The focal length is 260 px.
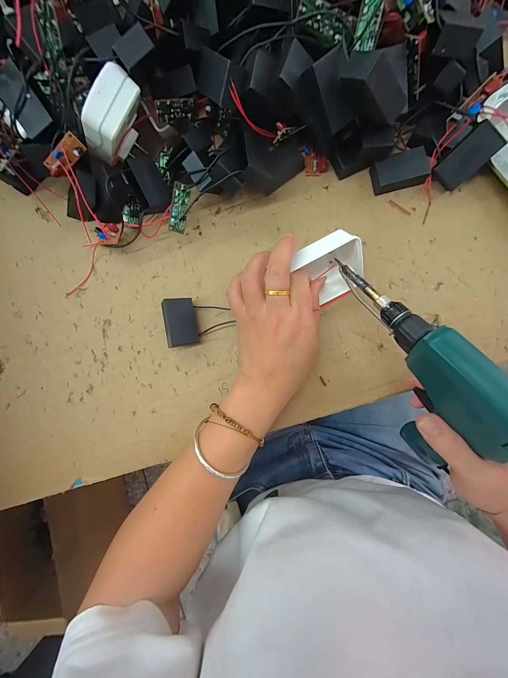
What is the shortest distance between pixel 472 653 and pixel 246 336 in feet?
0.72

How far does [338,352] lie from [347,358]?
0.038 feet

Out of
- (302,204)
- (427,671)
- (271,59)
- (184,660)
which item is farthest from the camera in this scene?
(302,204)

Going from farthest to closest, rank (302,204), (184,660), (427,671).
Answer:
(302,204) > (184,660) > (427,671)

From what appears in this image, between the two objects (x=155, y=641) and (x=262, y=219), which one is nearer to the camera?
(x=155, y=641)

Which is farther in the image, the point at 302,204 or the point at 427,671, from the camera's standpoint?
the point at 302,204

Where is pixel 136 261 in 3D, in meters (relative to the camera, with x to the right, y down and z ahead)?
(-0.133, -0.087, 0.295)

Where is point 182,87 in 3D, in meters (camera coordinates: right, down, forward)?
(-0.074, -0.261, 0.272)

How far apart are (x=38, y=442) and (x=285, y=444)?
0.31 metres

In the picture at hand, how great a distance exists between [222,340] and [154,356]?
0.08 metres

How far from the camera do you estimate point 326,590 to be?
0.15 metres

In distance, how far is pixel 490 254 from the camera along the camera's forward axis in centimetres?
26.1

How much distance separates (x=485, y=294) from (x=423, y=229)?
0.09 meters

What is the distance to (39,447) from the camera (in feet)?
0.95

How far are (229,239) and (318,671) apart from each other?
1.045ft

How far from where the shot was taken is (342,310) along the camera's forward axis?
265 millimetres

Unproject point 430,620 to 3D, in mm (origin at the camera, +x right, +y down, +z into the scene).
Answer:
(95, 152, 141)

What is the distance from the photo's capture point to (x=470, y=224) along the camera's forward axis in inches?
10.38

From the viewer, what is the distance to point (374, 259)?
0.27m

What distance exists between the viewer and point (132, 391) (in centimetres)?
28.2

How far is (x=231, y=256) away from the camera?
28.2cm

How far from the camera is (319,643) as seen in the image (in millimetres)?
134
